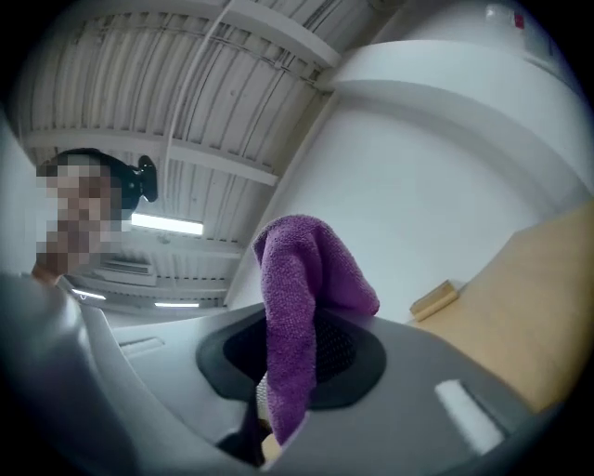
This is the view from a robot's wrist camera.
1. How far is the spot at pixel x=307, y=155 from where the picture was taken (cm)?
About 141.5cm.
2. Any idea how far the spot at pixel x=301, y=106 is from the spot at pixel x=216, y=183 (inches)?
Roughly 56.0in in a straight line.
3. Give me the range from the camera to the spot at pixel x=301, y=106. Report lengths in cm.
The depth is 130.5cm.
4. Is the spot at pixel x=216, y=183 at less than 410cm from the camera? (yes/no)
Yes.
